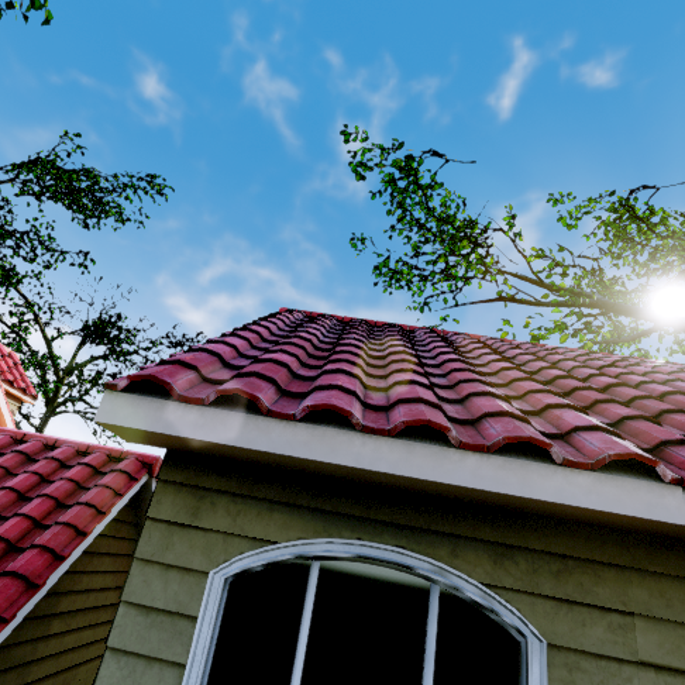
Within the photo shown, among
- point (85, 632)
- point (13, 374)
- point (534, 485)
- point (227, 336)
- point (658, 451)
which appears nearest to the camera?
point (534, 485)

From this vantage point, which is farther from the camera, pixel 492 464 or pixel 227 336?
pixel 227 336

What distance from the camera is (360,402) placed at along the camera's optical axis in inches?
118

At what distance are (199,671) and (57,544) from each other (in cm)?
356

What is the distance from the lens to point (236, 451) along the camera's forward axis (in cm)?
266

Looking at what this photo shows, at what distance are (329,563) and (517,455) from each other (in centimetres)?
131

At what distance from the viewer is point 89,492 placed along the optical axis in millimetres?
5792

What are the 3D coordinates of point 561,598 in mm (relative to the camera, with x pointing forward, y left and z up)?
(2653, -1295, -1529)

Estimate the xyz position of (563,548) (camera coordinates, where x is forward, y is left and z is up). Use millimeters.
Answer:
(2764, -1342, -1276)

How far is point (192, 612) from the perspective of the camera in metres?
2.51

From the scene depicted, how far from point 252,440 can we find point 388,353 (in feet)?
7.92

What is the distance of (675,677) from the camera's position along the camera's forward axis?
248 cm

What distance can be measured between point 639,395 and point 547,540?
81.4 inches

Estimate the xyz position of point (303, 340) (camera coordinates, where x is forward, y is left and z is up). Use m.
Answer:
(4.72, 0.42, 0.00)

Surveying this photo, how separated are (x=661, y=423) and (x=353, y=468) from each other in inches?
104

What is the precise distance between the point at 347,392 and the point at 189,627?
5.67 ft

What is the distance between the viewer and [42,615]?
16.2 feet

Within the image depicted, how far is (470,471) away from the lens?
98.3 inches

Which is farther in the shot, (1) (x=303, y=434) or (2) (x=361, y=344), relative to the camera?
(2) (x=361, y=344)

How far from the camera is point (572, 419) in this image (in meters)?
3.07

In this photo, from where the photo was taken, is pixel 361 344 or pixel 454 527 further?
pixel 361 344

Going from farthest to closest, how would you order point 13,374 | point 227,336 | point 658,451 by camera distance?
point 13,374 → point 227,336 → point 658,451

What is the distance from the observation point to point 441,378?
419 cm
